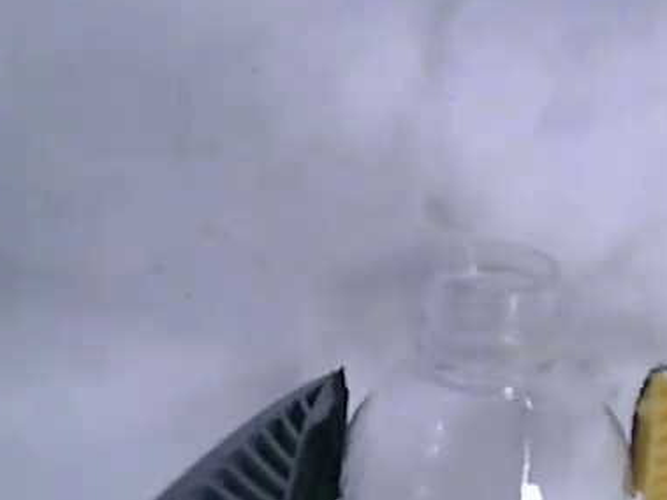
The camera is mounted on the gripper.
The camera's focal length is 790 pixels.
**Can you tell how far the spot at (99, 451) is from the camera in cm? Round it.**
15 centimetres.

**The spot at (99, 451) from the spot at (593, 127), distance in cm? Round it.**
10 centimetres.

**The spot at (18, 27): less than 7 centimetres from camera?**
No.

